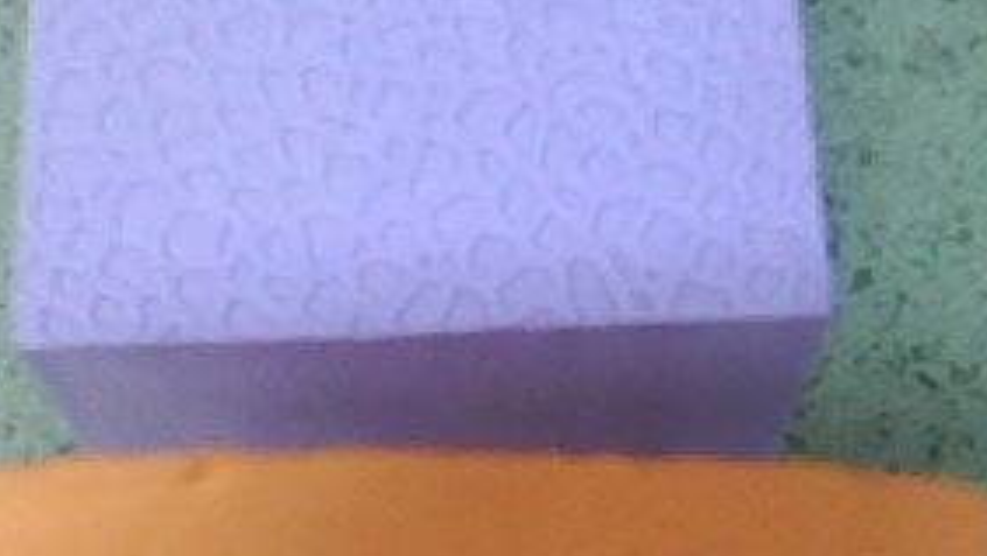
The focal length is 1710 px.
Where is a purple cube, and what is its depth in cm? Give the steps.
Location: (418, 99)
Edges: (29, 71), (803, 71)
Span in the image = 803 - 29 = 774 px
Actual span: about 5.9 cm
Depth = focal length * actual span / span in the image = 1710 * 5.9 / 774 = 13.0 cm
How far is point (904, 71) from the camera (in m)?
0.20
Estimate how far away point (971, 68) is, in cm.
19.7
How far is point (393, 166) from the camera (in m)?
0.13
